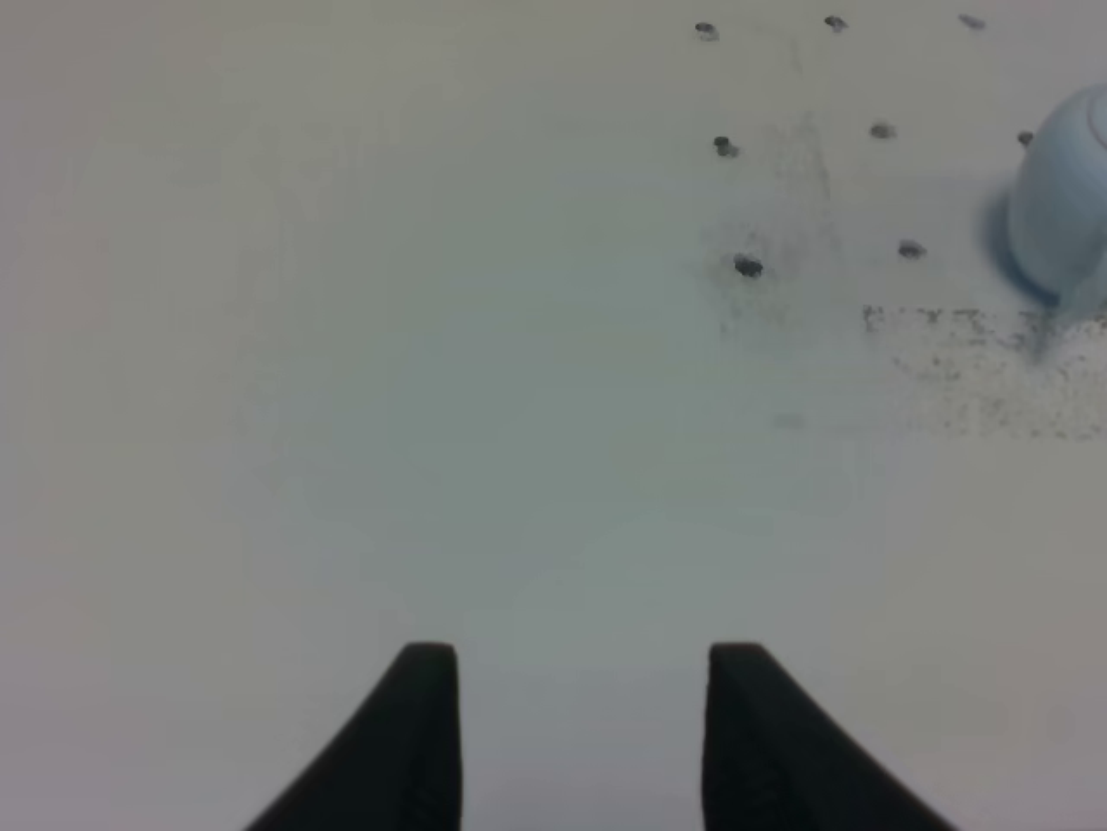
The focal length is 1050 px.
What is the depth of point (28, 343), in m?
0.374
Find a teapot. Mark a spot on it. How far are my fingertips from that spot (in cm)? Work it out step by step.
Where the fingertips would meet: at (591, 678), depth ≈ 12.4 cm
Teapot: at (1066, 205), depth ≈ 39.2 cm
Ahead = object depth − fingertip depth = 39.2 − 12.4 = 26.8 cm
Right of the fingertips ≈ 18.3 cm
Down from the fingertips ≈ -11.1 cm
Total distance = √(ahead² + right² + down²) = √(26.8² + 18.3² + (-11.1)²) = 34.3 cm
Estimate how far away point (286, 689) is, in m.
0.315
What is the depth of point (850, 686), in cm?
33.0
